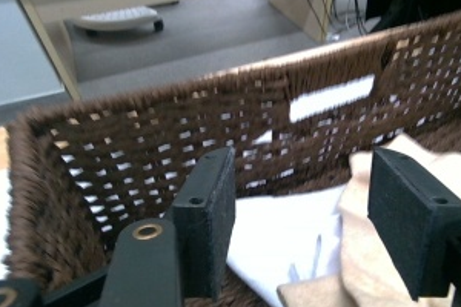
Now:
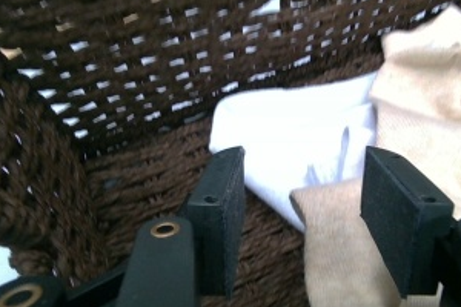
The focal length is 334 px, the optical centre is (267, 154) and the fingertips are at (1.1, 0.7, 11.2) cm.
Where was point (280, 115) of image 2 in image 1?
[268, 219]
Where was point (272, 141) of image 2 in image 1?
[262, 241]
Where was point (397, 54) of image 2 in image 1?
[360, 173]
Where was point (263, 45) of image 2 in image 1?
[258, 164]
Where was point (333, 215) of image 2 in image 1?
[308, 305]
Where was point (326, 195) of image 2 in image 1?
[303, 290]
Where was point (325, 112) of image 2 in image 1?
[304, 218]
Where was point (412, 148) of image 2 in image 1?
[368, 252]
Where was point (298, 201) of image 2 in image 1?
[283, 294]
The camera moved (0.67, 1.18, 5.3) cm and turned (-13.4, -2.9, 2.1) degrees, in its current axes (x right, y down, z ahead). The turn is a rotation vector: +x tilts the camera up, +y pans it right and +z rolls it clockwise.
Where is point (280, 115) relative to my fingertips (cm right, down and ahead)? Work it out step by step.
Match in image 1: (268, 219)
Lens distortion: small
Corrected for the turn = (268, 219) rotated by (13.4, 2.9, -2.1) degrees = (286, 140)
Shift in y = 140 - 115 = 25 px
Pixels from centre = 140 - 154 = -14 px
Depth = (focal length * move down - pixels from centre * move ahead) / shift = (334 * 1.18 - (-14) * 5.3) / 25 = (394.12 - (-74.2)) / 25 = 468.32 / 25 = 18.7 cm
Right of the camera = (x - centre x) * depth / focal length = (280 - 267) * 18.7 / 334 = 0.7 cm
Down from the camera = (y - centre y) * depth / focal length = (115 - 154) * 18.7 / 334 = -2.2 cm
From the fingertips = (right, down, depth) - fingertips = (0.7, -2.2, 18.7) - (1.1, 0.7, 11.2) = (-0.4, -2.9, 7.5) cm
Between the fingers? no
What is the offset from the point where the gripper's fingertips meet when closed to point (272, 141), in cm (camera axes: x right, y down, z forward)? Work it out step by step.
Match in image 1: (262, 241)
Lens distortion: small
Corrected for the turn = (262, 241) rotated by (13.4, 2.9, -2.1) degrees = (281, 161)
Shift in y = 161 - 141 = 20 px
Pixels from centre = 161 - 154 = 7 px
Depth = (focal length * move down - pixels from centre * move ahead) / shift = (334 * 1.18 - 7 * 5.3) / 20 = (394.12 - 37.1) / 20 = 357.02 / 20 = 17.9 cm
Right of the camera = (x - centre x) * depth / focal length = (272 - 267) * 17.9 / 334 = 0.3 cm
Down from the camera = (y - centre y) * depth / focal length = (141 - 154) * 17.9 / 334 = -0.7 cm
From the fingertips = (right, down, depth) - fingertips = (0.3, -0.7, 17.9) - (1.1, 0.7, 11.2) = (-0.8, -1.4, 6.7) cm
Between the fingers? no
